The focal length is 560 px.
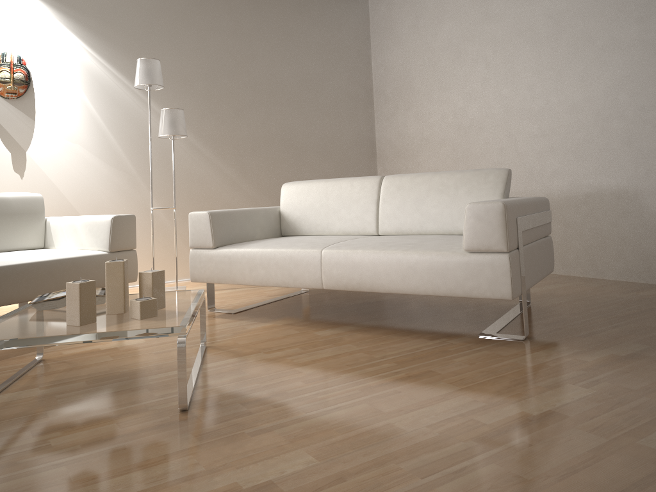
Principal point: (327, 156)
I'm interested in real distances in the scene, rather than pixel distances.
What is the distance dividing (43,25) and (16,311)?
2732mm

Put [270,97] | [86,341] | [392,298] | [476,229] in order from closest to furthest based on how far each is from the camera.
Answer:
[86,341]
[476,229]
[392,298]
[270,97]

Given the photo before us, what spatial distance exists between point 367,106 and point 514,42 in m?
1.80

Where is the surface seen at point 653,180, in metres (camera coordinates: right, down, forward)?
(2.01, 0.15, 3.46)

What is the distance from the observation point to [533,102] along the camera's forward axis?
4.19 meters

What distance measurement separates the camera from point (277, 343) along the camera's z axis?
2.45 meters

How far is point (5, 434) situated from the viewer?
62.2 inches

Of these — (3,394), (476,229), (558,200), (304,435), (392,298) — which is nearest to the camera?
(304,435)

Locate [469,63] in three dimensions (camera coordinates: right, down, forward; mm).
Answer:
(1189, -784, 4720)

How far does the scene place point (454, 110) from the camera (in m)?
4.86

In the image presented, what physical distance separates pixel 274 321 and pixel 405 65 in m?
3.21

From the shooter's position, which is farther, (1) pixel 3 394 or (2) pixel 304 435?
(1) pixel 3 394

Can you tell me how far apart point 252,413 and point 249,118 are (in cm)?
357

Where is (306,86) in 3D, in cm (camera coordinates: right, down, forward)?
(-21, -67, 537)

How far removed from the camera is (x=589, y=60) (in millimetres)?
3813

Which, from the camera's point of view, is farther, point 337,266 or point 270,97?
point 270,97

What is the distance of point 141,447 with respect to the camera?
146 cm

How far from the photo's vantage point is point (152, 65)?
13.0ft

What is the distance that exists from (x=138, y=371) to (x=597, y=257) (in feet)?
9.90

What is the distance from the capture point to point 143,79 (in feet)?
12.9

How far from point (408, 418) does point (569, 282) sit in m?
2.50

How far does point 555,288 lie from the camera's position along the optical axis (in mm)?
3461

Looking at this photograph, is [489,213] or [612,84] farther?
[612,84]
